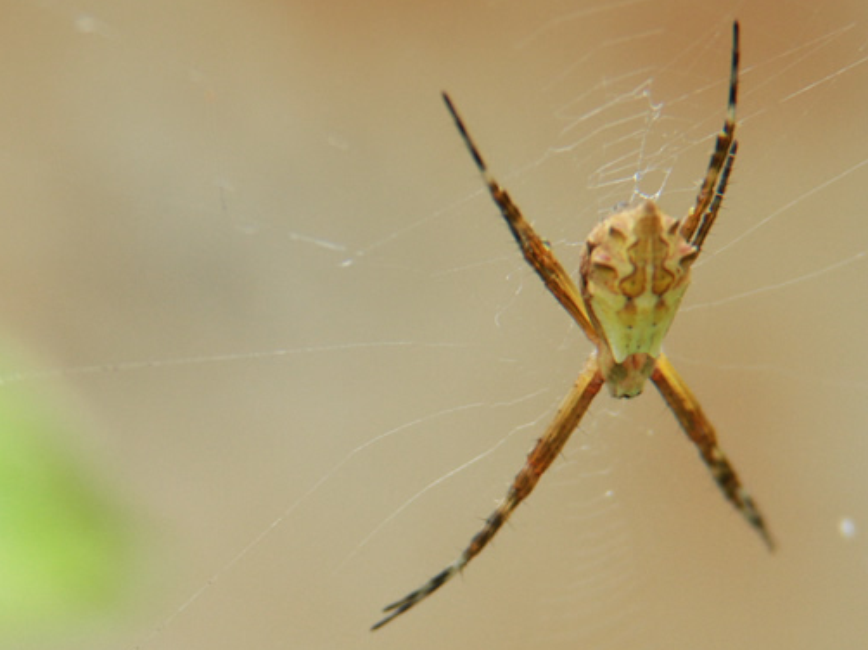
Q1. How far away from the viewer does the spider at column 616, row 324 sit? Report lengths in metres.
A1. 0.083 m.

